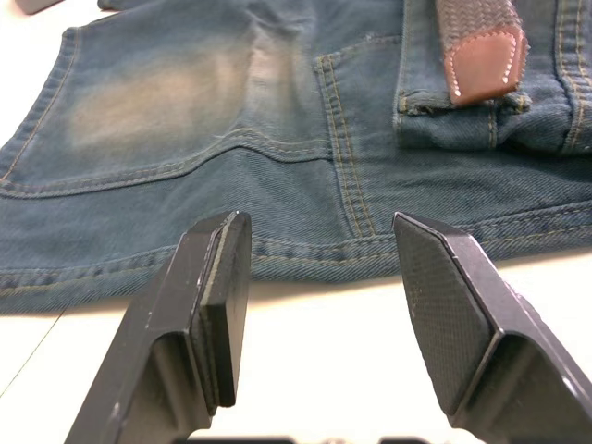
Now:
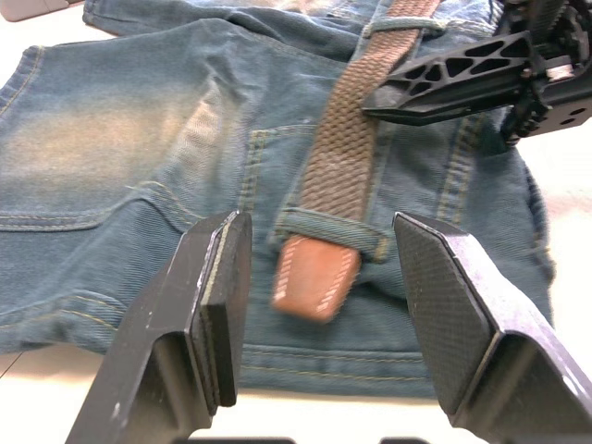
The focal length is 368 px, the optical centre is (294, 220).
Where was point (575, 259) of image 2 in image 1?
out of view
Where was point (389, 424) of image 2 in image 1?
hidden
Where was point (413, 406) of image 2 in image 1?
hidden
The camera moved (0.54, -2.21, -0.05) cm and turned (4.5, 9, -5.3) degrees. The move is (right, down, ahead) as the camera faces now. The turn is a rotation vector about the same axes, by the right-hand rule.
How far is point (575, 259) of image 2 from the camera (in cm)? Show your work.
Same point in image 1: out of view, so can't triangulate
Depth ≈ 18.5 cm
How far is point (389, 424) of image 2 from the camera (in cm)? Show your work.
Same point in image 1: hidden, so can't triangulate
Depth ≈ 14.6 cm
